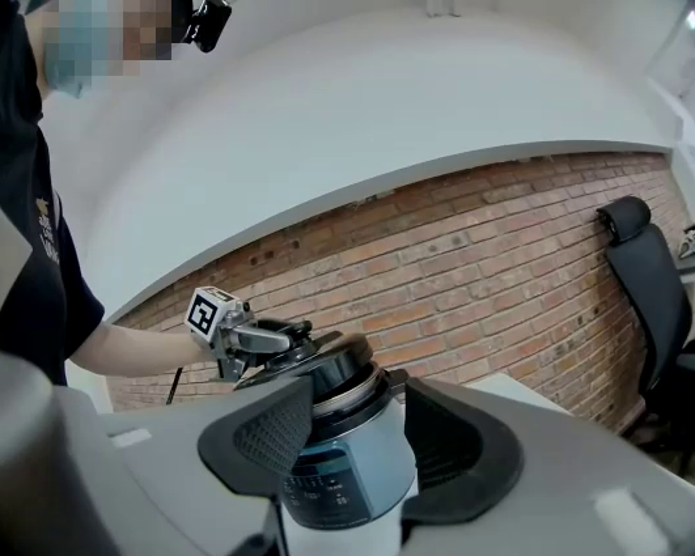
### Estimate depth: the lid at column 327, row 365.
Roughly 21.0 cm.

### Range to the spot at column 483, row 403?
The spot at column 483, row 403 sits about 6.8 cm away.

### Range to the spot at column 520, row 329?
It's roughly 50.0 cm from the lens.

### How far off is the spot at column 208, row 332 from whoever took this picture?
I'd estimate 26.7 cm.

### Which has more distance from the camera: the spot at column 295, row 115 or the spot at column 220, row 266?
The spot at column 220, row 266 lies farther out.

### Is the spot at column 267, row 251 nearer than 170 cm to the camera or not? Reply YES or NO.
YES

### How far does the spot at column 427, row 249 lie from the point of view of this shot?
Looks like 61.1 cm.

